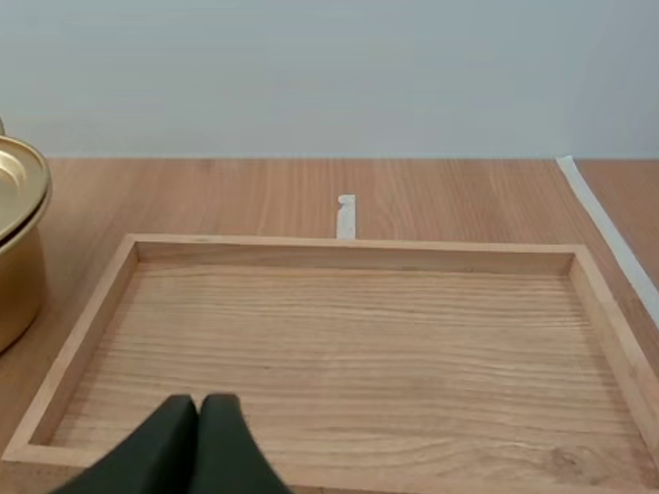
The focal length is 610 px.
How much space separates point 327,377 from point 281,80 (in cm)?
25.0

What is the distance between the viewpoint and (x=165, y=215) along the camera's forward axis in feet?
1.35

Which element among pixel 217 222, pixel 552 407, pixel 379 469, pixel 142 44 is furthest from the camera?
pixel 142 44

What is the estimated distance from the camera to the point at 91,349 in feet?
0.93

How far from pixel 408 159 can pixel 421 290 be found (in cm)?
17.1

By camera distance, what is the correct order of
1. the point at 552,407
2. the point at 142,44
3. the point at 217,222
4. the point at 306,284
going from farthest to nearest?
the point at 142,44 → the point at 217,222 → the point at 306,284 → the point at 552,407

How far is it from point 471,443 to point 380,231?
0.565 ft

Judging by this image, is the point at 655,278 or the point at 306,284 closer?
the point at 306,284

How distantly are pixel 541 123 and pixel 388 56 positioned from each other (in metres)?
0.12

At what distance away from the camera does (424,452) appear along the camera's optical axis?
0.25 metres

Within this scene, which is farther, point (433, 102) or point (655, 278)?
point (433, 102)

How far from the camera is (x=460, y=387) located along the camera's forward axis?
0.903 feet

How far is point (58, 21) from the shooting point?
0.42 meters

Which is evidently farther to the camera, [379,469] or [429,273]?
[429,273]

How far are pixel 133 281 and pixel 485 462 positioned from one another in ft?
0.68

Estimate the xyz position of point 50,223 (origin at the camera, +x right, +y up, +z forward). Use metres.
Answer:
(-0.194, 0.016, 0.403)

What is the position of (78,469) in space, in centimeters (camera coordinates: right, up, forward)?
(-9.5, -8.5, 21.9)

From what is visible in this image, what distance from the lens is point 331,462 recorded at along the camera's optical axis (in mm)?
241

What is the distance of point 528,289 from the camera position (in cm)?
33.3

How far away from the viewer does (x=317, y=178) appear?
1.488 ft

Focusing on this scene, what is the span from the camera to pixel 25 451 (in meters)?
0.22

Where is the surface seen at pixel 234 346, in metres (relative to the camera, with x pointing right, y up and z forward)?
(-0.047, -0.049, 0.294)

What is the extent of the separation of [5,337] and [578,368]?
278 millimetres
